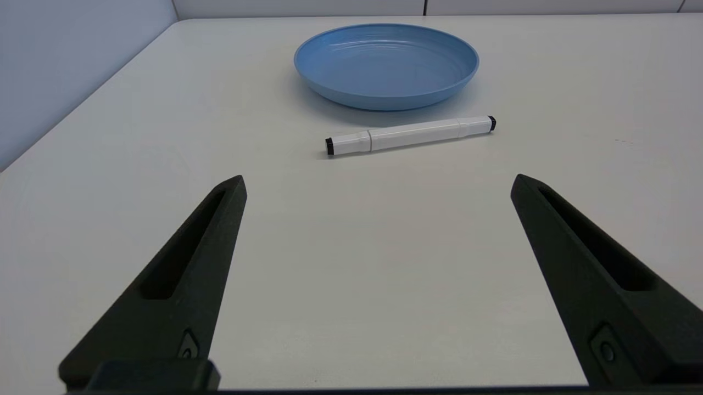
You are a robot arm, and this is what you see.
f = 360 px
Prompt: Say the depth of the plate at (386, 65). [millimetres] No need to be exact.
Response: 422 mm

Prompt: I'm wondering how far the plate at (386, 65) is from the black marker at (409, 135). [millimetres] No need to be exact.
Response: 154 mm

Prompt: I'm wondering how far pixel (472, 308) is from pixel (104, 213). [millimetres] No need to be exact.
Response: 265 mm

